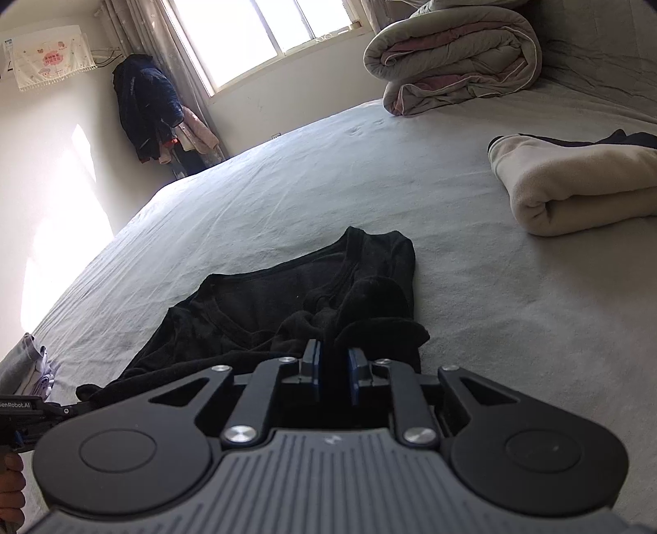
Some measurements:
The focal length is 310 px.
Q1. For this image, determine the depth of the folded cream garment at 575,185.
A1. 182 mm

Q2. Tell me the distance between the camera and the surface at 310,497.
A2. 40 mm

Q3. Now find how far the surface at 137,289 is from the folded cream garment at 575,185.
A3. 688 mm

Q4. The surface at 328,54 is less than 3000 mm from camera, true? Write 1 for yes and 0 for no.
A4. 1

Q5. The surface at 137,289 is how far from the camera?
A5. 525 mm

